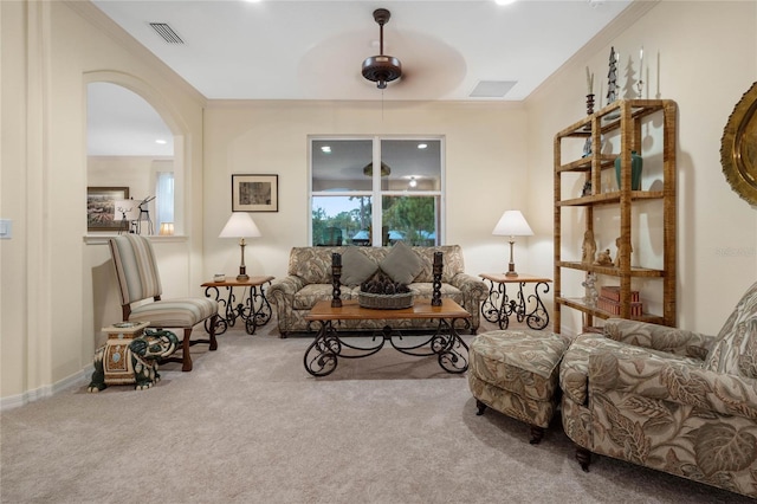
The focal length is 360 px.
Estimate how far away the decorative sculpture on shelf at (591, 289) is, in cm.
297.9
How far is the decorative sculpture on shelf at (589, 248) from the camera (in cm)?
306.6
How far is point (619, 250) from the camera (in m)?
2.498
